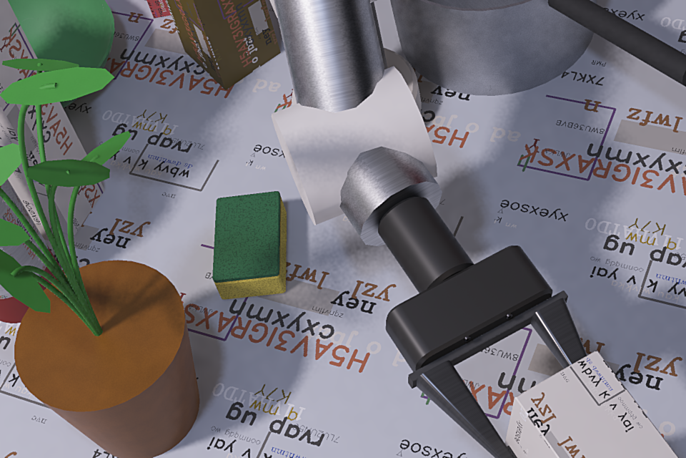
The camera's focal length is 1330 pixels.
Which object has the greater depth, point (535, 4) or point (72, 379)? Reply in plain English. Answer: Farther: point (535, 4)
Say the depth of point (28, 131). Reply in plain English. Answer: Around 113.5 centimetres.
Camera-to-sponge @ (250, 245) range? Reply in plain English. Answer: Looks like 115.6 centimetres.
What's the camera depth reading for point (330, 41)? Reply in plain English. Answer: The camera is 96.6 centimetres from point (330, 41).
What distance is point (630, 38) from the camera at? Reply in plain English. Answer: That's 109.1 centimetres.
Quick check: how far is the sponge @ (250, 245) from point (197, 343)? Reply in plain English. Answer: About 9.5 centimetres apart.
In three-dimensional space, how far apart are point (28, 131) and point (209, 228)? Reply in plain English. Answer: About 18.7 centimetres, straight-line.
